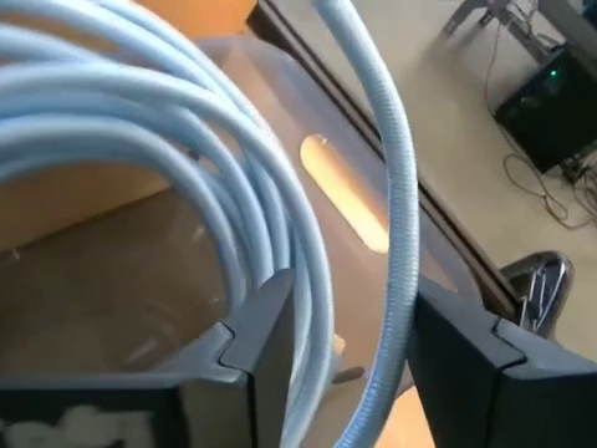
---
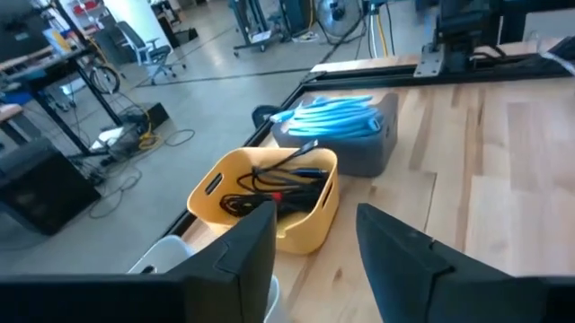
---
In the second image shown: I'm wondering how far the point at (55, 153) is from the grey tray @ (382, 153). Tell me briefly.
Looks like 2.98 meters.
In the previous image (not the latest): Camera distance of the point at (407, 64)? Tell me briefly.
Approximately 2.40 meters.
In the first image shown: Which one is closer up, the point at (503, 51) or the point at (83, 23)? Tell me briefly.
The point at (83, 23), it seems.
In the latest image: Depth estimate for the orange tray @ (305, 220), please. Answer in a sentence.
The camera is 0.34 meters from the orange tray @ (305, 220).
